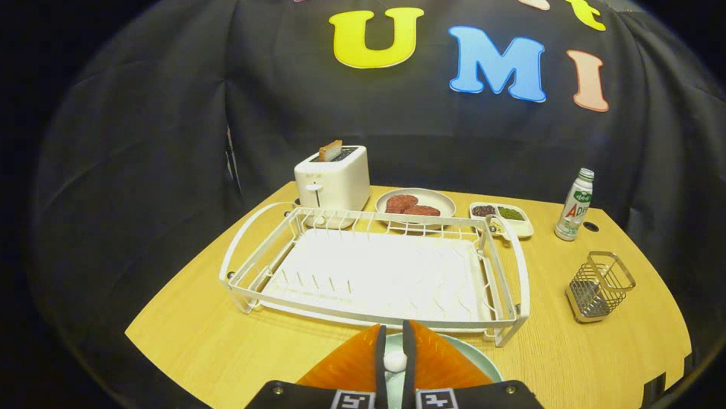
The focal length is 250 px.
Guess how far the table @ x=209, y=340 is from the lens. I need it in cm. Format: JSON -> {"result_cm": 27.4}
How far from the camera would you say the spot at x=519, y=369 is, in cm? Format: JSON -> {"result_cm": 19.6}
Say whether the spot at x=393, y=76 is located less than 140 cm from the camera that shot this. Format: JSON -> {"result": true}
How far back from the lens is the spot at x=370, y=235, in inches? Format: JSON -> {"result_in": 20.3}
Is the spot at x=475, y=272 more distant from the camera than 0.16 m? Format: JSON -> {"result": true}
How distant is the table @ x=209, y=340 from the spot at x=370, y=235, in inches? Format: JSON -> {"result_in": 15.4}
